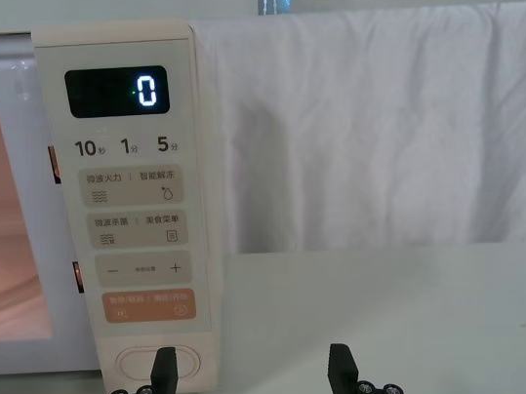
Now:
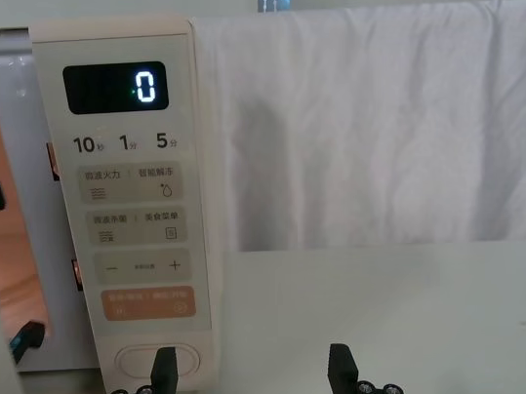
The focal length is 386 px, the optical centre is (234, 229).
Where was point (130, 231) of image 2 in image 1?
[131, 234]
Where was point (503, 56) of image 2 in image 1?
[502, 58]
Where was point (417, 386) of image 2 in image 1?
[417, 386]
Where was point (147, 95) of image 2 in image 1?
[149, 99]
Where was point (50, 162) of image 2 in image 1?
[51, 165]
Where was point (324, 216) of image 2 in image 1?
[324, 218]
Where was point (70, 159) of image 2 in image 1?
[72, 162]
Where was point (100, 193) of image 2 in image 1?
[101, 196]
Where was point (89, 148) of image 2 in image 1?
[90, 152]
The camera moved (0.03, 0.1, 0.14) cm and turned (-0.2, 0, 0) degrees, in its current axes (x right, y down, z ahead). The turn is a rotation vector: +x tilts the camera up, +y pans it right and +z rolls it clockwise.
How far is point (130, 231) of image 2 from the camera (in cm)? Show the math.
Same point in image 1: (131, 234)
Lens distortion: small
With the camera's turn undone = (131, 234) rotated by (0.2, 0, 0) degrees = (131, 233)
Parallax in y = 233 − 231 = 2 px, too small to triangulate
Depth ≈ 22.8 cm
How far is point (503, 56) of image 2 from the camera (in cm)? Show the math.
Same point in image 1: (502, 58)
Lens distortion: small
With the camera's turn undone = (502, 58) rotated by (0.2, 0, 0) degrees = (502, 56)
Parallax in x = 502 − 503 = -1 px, too small to triangulate
Depth ≈ 50.8 cm
